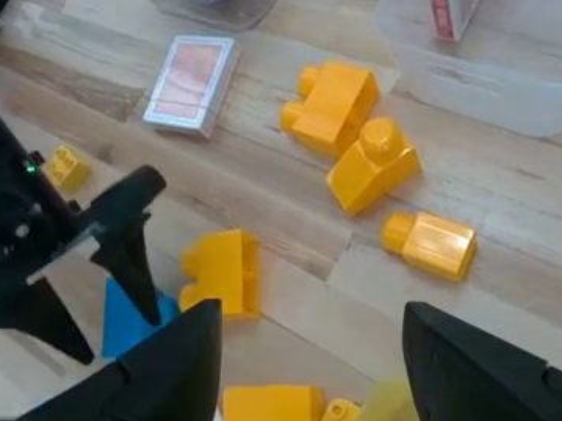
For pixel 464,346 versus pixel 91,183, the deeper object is pixel 91,183.
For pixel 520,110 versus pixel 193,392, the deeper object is pixel 520,110.
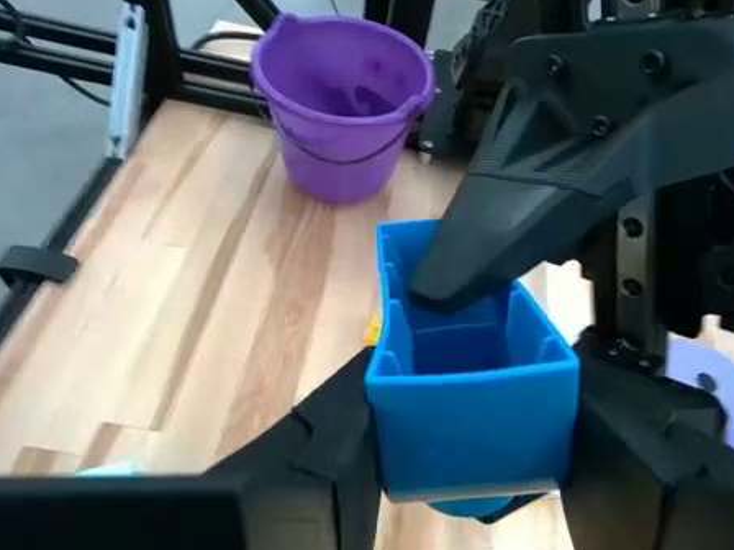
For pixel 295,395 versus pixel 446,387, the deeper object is pixel 295,395.
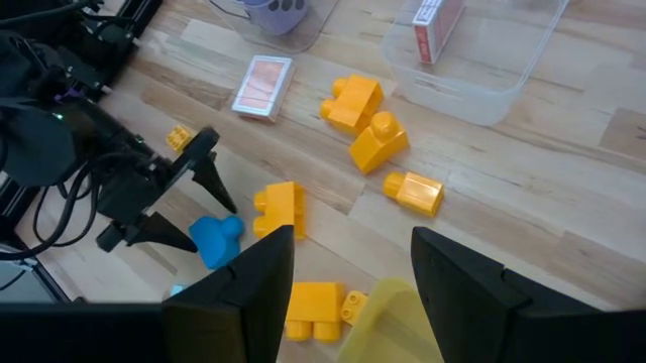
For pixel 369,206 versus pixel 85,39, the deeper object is pixel 85,39.
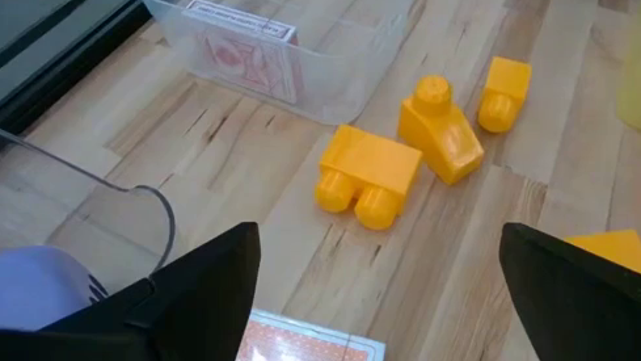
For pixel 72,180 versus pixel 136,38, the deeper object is pixel 136,38.
